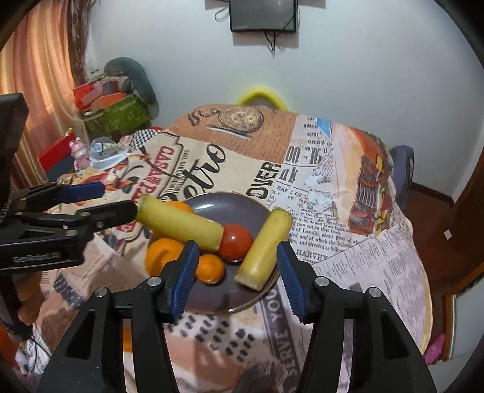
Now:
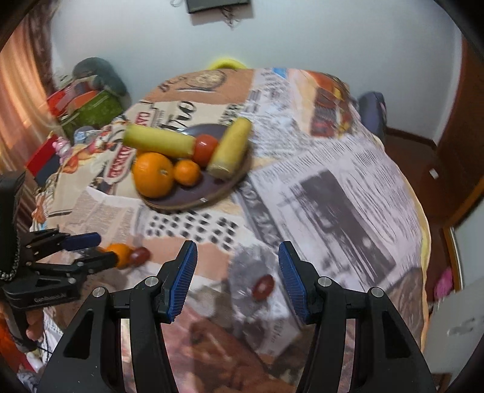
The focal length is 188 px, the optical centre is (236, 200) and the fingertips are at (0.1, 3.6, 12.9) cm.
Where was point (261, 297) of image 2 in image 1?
out of view
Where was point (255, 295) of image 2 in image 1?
out of view
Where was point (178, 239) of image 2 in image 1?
[191, 342]
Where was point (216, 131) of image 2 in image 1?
[247, 213]
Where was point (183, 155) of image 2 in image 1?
[207, 248]
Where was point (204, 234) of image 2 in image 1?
[219, 344]
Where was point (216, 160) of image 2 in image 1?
[245, 272]
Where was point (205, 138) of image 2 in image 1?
[235, 230]
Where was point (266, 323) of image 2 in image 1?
out of view
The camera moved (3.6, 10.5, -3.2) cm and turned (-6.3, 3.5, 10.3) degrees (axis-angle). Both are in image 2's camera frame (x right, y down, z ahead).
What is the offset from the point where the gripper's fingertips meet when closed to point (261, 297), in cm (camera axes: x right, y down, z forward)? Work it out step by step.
Same point in image 1: out of view, so can't triangulate
Depth ≈ 16.2 cm
Right of the camera ≈ 2.4 cm
Down from the camera ≈ 9.3 cm
From the fingertips = (right, down, depth) - fingertips = (2.4, 9.3, 16.2) - (0.1, 3.6, 12.9) = (2.3, 5.7, 3.3) cm
Would closing now pinch that exact spot? no
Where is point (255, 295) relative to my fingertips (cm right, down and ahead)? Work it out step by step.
Same point in image 1: out of view, so can't triangulate
Depth ≈ 16.4 cm
Right of the camera ≈ 1.8 cm
Down from the camera ≈ 9.2 cm
From the fingertips = (right, down, depth) - fingertips = (1.8, 9.2, 16.4) - (0.1, 3.6, 12.9) = (1.7, 5.6, 3.5) cm
Would closing now pinch that exact spot? no
